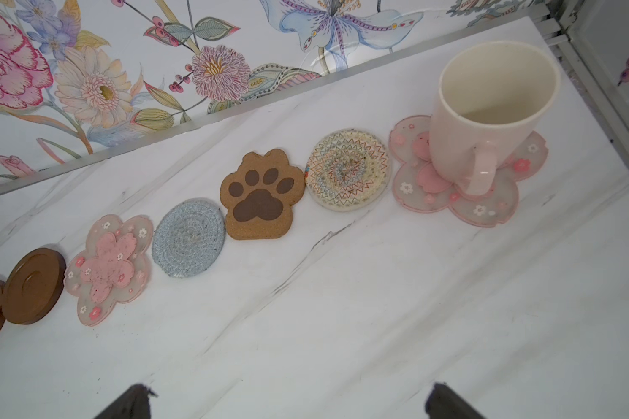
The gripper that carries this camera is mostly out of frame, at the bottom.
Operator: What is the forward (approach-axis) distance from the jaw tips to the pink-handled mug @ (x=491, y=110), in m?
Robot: about 0.232 metres
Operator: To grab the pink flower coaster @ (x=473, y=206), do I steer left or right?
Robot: right
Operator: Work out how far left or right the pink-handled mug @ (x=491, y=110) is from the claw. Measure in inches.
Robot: right: 8.0 inches
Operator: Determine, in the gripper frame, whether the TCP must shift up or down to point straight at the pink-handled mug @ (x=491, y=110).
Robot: up
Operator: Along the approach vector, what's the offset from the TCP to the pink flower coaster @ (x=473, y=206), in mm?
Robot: about 214 millimetres
